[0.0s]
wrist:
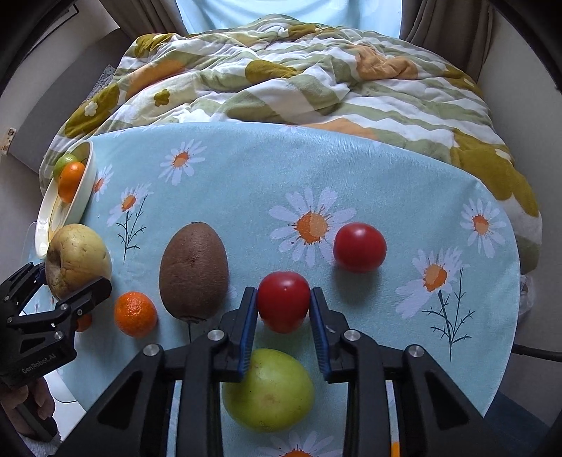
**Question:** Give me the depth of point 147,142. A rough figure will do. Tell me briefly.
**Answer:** Close to 214 millimetres.

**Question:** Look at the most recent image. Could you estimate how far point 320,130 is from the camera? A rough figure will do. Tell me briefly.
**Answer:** It's about 180 millimetres away.

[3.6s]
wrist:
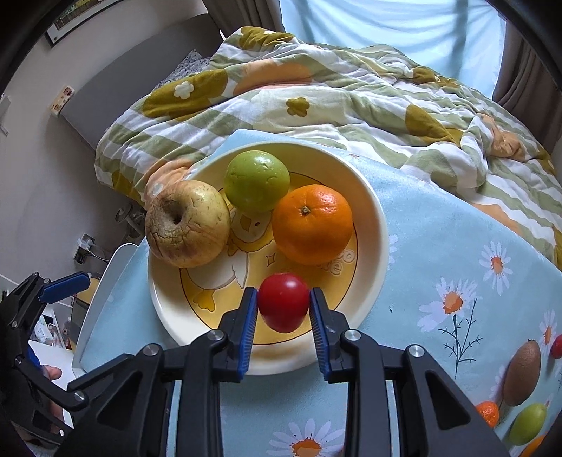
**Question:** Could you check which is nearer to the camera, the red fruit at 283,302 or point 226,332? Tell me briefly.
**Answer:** Point 226,332 is in front.

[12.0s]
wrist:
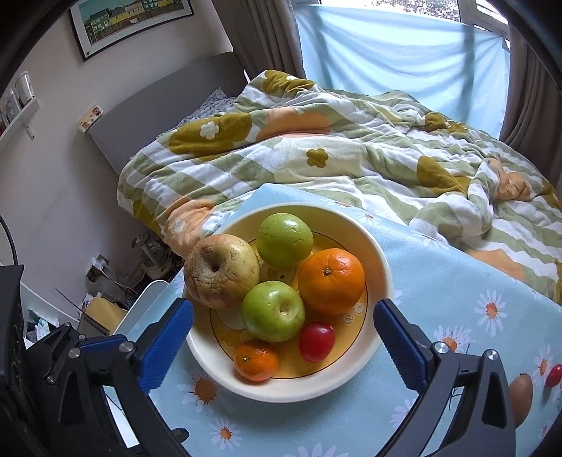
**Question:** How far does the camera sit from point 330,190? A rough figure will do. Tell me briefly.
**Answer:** 530 millimetres or so.

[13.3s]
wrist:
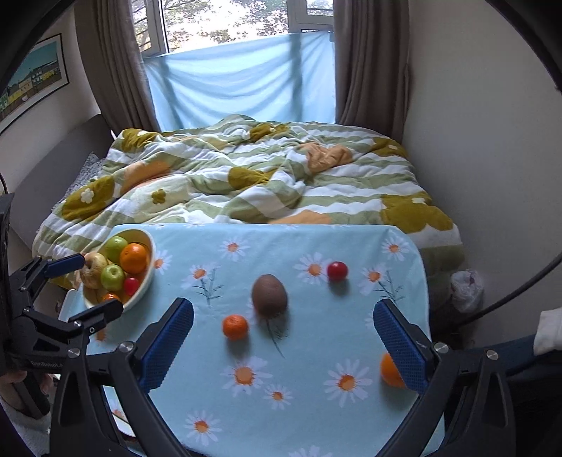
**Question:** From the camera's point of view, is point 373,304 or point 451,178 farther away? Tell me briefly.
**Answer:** Point 451,178 is further away.

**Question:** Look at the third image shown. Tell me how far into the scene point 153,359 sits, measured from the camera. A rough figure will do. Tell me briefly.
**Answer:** Maybe 65 millimetres.

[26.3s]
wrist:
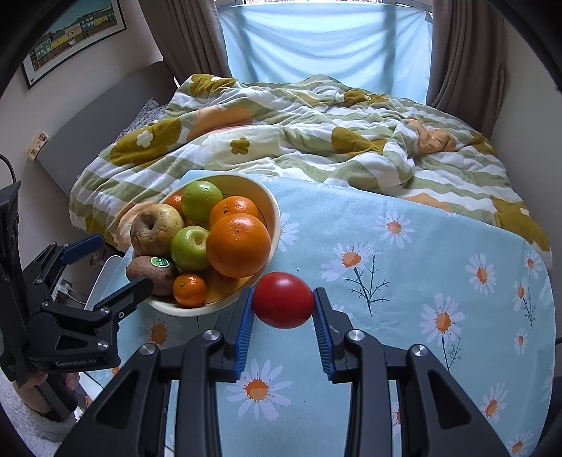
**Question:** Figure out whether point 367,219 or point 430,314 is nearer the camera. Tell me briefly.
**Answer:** That would be point 430,314.

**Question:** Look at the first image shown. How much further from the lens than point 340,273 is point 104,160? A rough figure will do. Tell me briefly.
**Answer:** By about 91 millimetres.

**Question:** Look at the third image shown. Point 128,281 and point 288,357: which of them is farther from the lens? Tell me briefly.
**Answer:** It's point 128,281.

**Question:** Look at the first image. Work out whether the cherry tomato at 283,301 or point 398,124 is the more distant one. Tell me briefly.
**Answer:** Probably point 398,124.

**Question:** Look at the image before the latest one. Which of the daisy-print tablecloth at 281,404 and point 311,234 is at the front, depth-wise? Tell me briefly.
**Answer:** Pretty sure it's the daisy-print tablecloth at 281,404.

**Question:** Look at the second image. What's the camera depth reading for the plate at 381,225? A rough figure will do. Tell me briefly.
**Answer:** It's 139 millimetres away.

